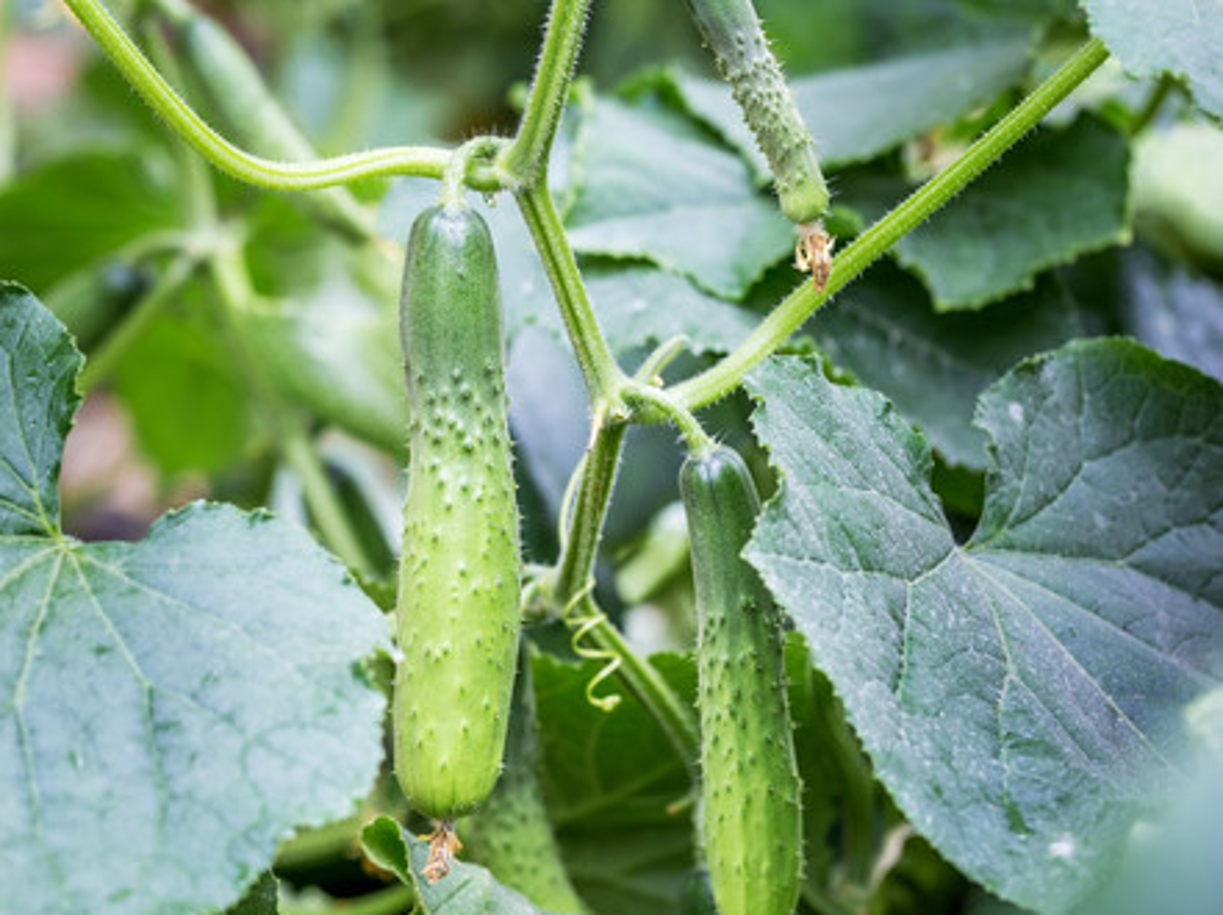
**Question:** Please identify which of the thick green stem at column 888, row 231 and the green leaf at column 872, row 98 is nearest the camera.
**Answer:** The thick green stem

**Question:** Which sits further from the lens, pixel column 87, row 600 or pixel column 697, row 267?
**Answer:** Pixel column 697, row 267

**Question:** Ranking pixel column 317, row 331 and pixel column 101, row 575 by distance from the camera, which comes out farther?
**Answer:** Pixel column 317, row 331

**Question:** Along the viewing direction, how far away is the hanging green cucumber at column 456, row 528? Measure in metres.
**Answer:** Approximately 0.460 m

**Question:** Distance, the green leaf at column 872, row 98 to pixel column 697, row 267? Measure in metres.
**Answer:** Approximately 0.092 m

